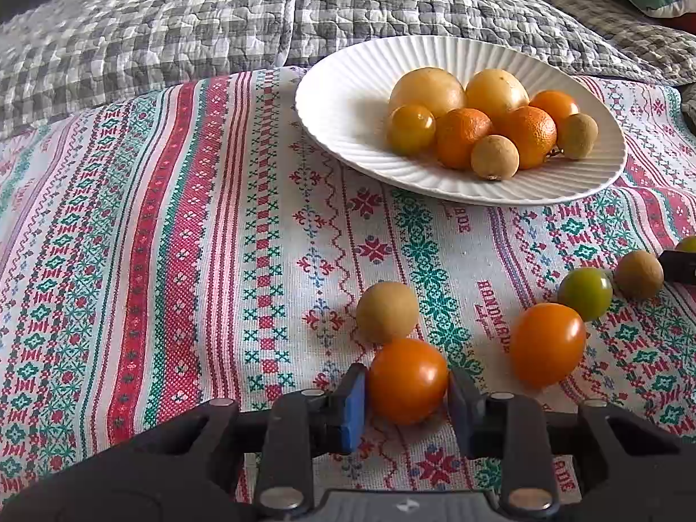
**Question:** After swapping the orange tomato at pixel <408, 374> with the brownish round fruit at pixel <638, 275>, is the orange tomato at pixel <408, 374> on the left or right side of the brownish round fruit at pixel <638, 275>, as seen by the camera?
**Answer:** right

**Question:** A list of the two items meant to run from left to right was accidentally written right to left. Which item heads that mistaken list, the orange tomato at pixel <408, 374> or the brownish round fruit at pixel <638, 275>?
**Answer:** the brownish round fruit

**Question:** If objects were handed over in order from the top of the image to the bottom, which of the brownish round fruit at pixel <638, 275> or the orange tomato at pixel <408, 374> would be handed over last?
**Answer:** the orange tomato

